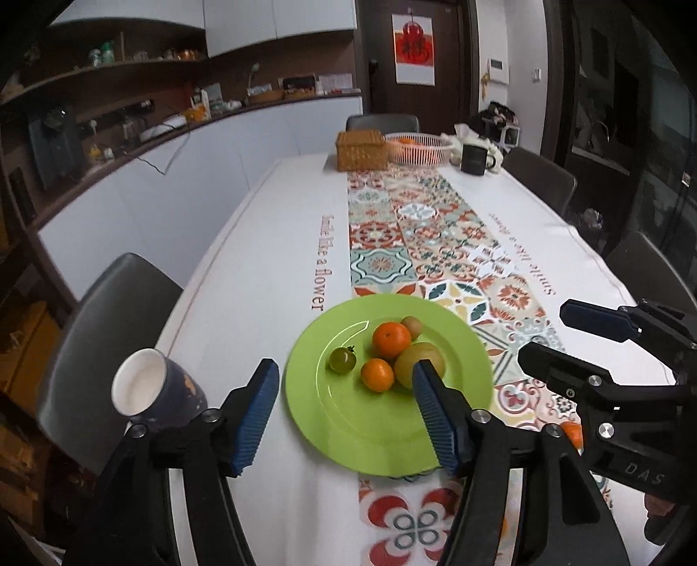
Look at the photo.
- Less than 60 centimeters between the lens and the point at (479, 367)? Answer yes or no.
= yes
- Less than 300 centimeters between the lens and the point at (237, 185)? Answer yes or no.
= yes
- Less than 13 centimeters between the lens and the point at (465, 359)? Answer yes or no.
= no
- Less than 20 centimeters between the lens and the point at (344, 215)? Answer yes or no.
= no
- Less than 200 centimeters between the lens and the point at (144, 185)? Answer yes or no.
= yes
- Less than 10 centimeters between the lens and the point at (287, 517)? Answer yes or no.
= no
